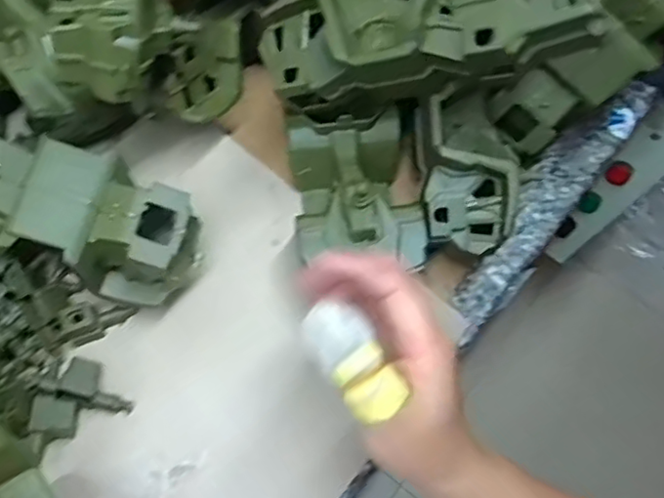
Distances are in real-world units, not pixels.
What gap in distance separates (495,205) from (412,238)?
59 millimetres

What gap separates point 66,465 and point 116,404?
47 millimetres

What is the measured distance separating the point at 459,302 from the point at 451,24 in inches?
7.45

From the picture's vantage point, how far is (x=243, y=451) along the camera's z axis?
0.379 meters

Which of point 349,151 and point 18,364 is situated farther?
point 349,151

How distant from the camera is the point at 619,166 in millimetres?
834

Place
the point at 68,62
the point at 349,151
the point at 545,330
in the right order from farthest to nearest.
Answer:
the point at 545,330 > the point at 349,151 > the point at 68,62

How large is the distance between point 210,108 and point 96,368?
0.192 metres

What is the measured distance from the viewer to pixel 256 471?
1.235 ft

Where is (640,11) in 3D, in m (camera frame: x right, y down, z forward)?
(0.179, -0.139, 0.403)

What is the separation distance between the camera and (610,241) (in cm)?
139.7

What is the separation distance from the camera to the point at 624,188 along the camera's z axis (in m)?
0.853

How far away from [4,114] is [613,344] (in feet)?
4.127

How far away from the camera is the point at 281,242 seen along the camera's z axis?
0.438 m

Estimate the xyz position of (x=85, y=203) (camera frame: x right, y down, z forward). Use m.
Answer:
(-0.141, -0.026, 0.345)

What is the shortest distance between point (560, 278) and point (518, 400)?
27.3 centimetres

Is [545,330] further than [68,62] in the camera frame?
Yes

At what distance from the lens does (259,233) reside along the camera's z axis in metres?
0.440

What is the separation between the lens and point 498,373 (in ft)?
4.347

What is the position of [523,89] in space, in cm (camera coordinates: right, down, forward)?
(12.4, -10.4, 43.8)

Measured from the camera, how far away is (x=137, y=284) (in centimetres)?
38.1

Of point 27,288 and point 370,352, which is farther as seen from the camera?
point 27,288

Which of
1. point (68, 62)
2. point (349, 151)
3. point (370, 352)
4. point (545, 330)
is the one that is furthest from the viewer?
point (545, 330)
